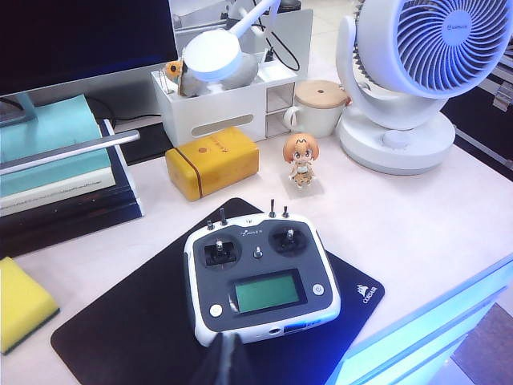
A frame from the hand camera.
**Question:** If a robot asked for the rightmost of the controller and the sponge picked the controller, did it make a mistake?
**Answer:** no

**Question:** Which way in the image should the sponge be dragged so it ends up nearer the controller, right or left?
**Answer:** right

